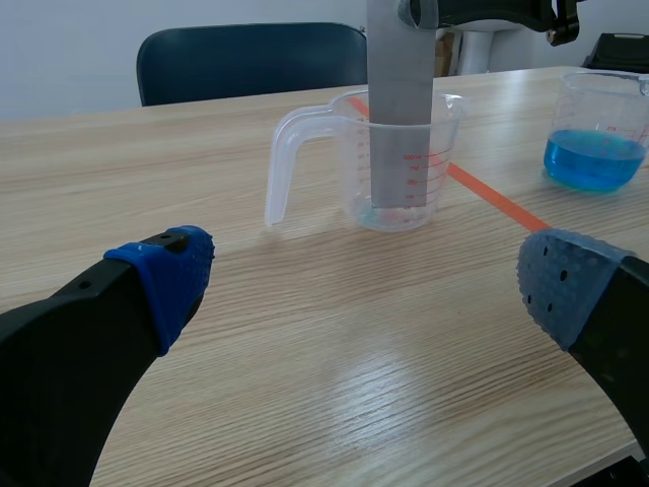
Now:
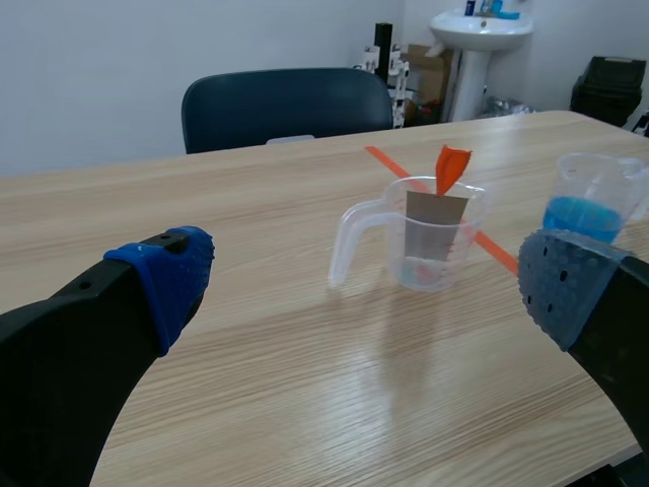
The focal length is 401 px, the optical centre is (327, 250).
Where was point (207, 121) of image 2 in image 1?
[166, 77]
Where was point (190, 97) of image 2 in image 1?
[145, 52]
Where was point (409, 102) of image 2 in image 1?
hidden
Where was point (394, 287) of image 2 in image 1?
[351, 229]
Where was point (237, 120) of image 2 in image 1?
[201, 77]
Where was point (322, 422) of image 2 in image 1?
[217, 389]
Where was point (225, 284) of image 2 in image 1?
[136, 227]
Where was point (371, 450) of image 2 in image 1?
[281, 429]
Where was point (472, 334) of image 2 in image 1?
[446, 280]
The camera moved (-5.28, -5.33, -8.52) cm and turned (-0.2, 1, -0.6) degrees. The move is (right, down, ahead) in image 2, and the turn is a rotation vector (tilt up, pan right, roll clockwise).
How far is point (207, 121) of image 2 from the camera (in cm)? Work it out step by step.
Same point in image 1: (166, 77)
Lens distortion: small
Without the rotation = (166, 77) rotated by (0.2, -1, 0.6) degrees = (159, 72)
Disparity in y = 72 − 121 = -49 px
Pixels from centre = 72 − 250 = -178 px
Depth = (focal length × move down − pixels from centre × move ahead) ÷ disparity = (401 × (-5.33) − (-178) × (-8.52)) ÷ (-49) = (-2137.33 − 1516.56) ÷ (-49) = -3653.89 ÷ (-49) = 74.6 cm
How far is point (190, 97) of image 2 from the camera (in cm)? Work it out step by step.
Same point in image 1: (145, 52)
Lens distortion: small
Without the rotation = (145, 52) rotated by (0.2, -1, 0.6) degrees = (138, 47)
Disparity in x = 138 − 190 = -52 px
Pixels from centre = 138 − 327 = -189 px
Depth = (focal length × move right − pixels from centre × move ahead) ÷ disparity = (401 × (-5.28) − (-189) × (-8.52)) ÷ (-52) = (-2117.28 − 1610.28) ÷ (-52) = -3727.56 ÷ (-52) = 71.7 cm
